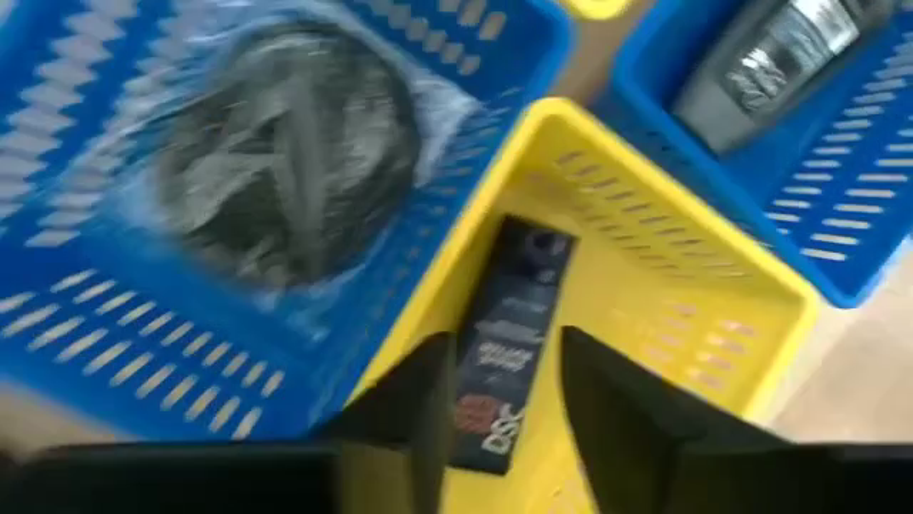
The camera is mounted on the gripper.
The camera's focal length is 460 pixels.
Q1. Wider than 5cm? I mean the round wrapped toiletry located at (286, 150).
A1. Yep

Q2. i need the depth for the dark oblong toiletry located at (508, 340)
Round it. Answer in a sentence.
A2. The camera is separated from the dark oblong toiletry located at (508, 340) by 17cm.

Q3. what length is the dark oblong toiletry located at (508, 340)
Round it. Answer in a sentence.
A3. At full length, the dark oblong toiletry located at (508, 340) measures close to 9cm.

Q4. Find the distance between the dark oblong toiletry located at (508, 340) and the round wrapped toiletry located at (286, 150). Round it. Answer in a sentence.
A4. The Euclidean distance from the dark oblong toiletry located at (508, 340) to the round wrapped toiletry located at (286, 150) measures 10cm.

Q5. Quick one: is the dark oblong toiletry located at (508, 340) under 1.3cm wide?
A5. Nope

